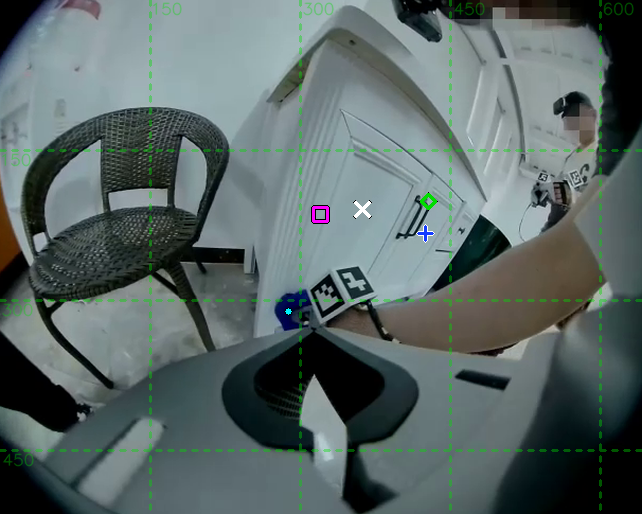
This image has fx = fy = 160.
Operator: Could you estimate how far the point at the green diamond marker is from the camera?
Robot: I'd say 0.38 m.
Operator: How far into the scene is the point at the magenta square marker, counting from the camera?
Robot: About 0.27 m from the camera.
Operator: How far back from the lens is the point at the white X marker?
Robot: 0.30 m, roughly.
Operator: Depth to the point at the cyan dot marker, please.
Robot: Roughly 0.34 m.
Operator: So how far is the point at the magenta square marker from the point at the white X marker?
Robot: Approximately 0.09 m.
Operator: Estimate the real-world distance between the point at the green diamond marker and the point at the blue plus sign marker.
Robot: 0.12 m
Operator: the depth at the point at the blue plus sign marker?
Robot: Estimated at 0.47 m.
